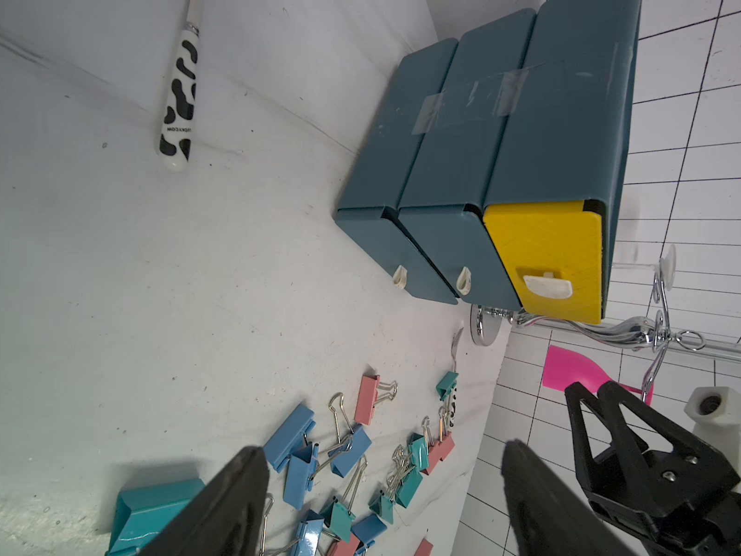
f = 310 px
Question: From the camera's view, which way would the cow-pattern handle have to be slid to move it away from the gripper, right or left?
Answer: Left.

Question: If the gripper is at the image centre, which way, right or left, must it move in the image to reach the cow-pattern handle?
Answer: Left.

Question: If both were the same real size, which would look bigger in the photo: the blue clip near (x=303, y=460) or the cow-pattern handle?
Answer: The cow-pattern handle.

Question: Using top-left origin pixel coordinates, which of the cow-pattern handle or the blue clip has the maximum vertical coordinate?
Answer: The blue clip.

